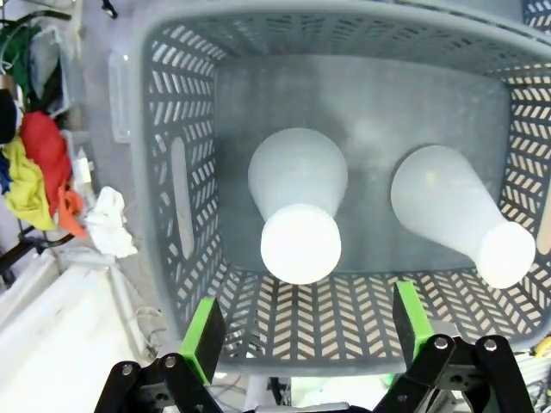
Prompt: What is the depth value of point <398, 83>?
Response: 238 mm

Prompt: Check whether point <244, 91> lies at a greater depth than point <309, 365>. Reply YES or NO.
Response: YES

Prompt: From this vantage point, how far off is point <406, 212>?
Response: 252 mm

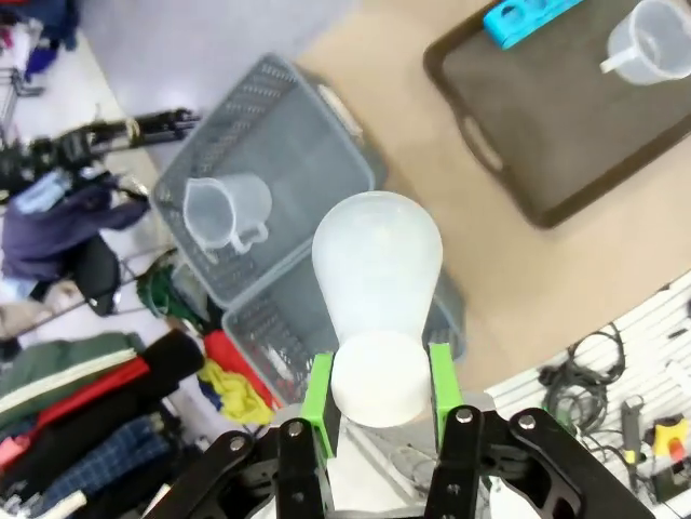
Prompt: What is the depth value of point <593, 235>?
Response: 477 mm

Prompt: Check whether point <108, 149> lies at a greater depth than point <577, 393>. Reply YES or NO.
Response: YES

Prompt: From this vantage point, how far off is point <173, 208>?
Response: 576 mm

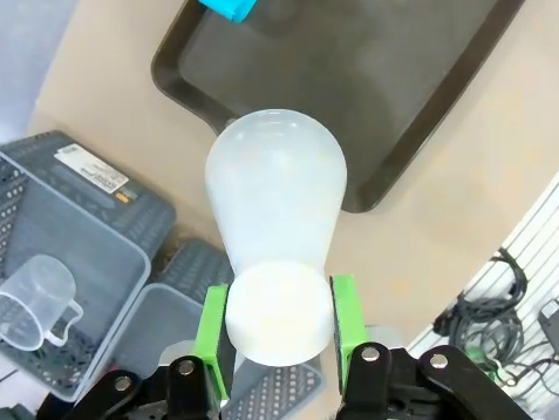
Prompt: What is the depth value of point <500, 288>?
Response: 678 mm

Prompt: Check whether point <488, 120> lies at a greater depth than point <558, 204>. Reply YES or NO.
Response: NO

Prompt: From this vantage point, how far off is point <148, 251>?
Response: 404 mm

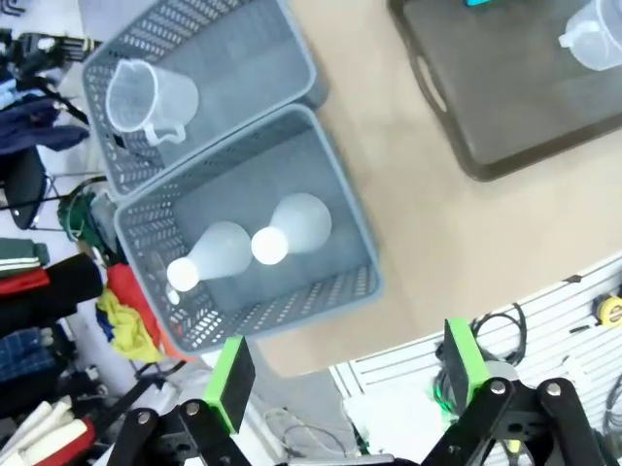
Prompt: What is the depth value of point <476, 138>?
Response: 417 mm

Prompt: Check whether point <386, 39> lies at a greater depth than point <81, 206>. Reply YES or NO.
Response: NO

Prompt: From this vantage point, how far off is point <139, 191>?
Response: 407 mm

